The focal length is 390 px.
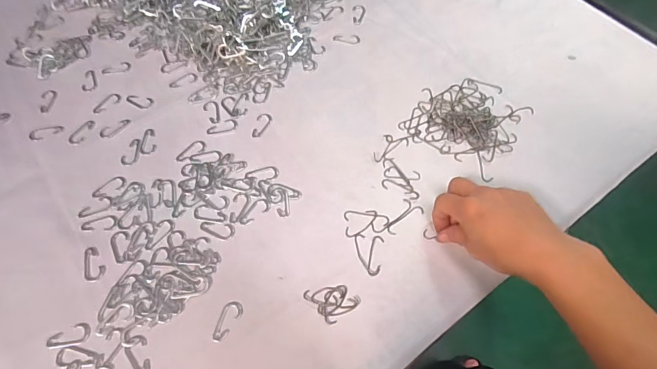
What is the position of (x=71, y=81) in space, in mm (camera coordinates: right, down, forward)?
(-332, -133, 501)

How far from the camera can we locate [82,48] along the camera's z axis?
1.737ft

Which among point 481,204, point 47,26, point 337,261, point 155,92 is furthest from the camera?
point 47,26

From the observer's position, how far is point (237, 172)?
43.6 cm

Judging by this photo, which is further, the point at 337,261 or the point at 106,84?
the point at 106,84

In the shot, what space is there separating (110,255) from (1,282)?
0.099 meters

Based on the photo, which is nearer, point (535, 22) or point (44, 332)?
point (44, 332)

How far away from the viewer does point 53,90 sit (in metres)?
0.494

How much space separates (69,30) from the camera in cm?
54.4

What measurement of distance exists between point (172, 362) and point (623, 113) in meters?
0.564

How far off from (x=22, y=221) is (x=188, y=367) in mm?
243

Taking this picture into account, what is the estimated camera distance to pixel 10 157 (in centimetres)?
44.4

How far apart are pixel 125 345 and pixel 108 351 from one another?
0.59 inches

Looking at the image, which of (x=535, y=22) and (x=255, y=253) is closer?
(x=255, y=253)

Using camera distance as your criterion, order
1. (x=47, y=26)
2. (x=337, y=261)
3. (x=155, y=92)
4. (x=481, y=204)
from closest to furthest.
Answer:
1. (x=481, y=204)
2. (x=337, y=261)
3. (x=155, y=92)
4. (x=47, y=26)

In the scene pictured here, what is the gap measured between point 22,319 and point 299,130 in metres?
0.330

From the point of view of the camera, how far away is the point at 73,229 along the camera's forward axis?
0.404 metres

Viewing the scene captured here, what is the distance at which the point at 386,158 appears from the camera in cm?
44.1

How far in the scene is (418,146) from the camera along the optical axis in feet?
1.471

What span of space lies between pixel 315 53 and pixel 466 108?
21.0 centimetres

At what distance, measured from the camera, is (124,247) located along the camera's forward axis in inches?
15.51

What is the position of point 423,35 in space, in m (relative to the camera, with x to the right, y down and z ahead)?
(0.130, -0.203, 0.528)

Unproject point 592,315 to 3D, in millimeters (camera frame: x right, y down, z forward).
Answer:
(175, 87, 256)
